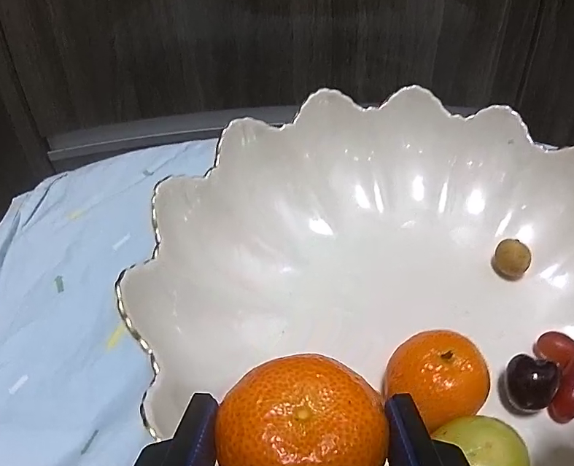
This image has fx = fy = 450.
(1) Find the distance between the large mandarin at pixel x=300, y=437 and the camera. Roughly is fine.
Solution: 9 cm
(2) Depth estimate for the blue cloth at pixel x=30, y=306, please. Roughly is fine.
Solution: 25 cm
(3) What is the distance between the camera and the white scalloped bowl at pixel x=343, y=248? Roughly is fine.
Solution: 27 cm
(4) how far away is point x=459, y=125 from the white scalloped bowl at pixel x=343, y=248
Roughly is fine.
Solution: 12 cm
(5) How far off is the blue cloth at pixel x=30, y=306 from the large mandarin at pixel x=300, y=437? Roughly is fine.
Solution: 23 cm
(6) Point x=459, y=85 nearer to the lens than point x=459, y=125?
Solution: no
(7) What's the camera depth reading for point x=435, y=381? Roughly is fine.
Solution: 17 cm
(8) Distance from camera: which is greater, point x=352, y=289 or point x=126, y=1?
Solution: point x=126, y=1
